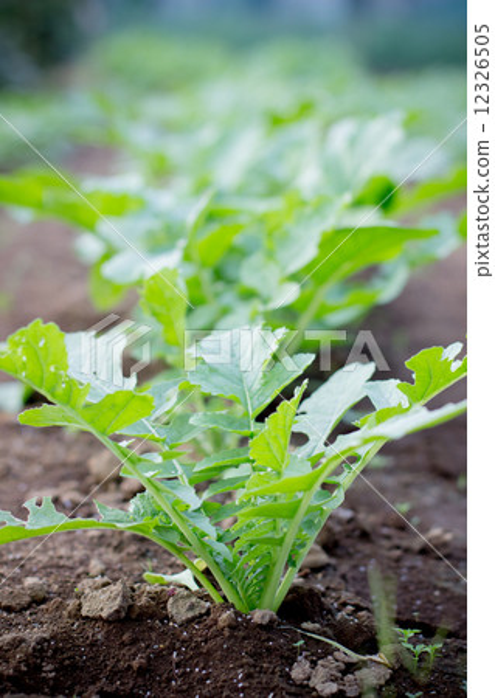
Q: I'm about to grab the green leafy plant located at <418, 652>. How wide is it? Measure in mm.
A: 29mm.
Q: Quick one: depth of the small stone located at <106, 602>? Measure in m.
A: 0.649m.
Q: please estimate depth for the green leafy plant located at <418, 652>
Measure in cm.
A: 64.3cm.
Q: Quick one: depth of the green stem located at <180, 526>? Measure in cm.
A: 63.5cm.
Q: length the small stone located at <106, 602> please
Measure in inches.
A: 1.1in.
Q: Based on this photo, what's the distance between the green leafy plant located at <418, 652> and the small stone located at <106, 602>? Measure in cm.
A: 18.0cm.
